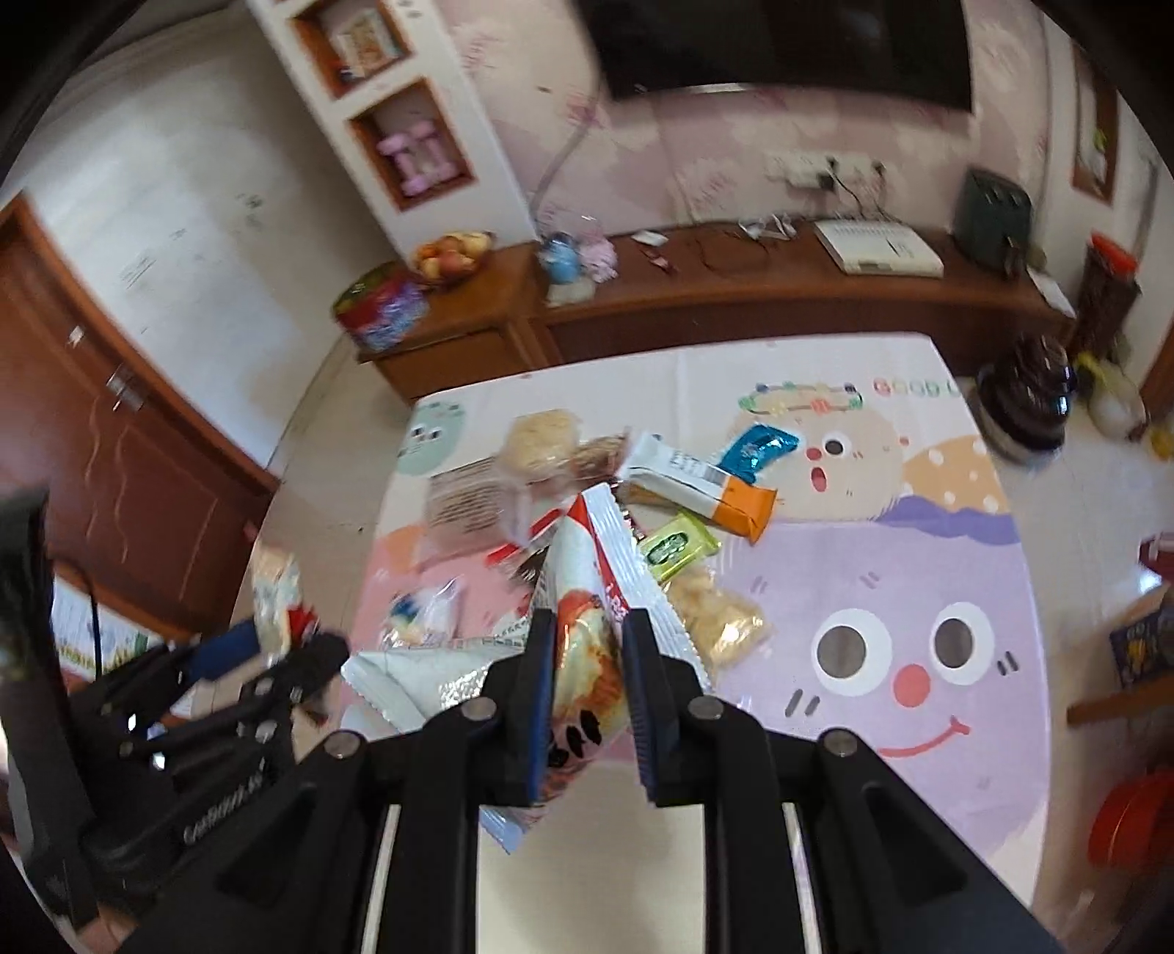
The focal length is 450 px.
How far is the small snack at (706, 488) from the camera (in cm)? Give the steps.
Real size ≈ 12.4 cm
Edges: (629, 452), (769, 519)
Size in the image = √((769 − 629)² + (519 − 452)²) = 155 px
Distance = focal length × real size / size in the image = 450 × 12.4 / 155 = 36.0 cm
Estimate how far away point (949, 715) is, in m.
0.22
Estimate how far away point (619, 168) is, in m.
1.03
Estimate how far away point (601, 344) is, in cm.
118.2
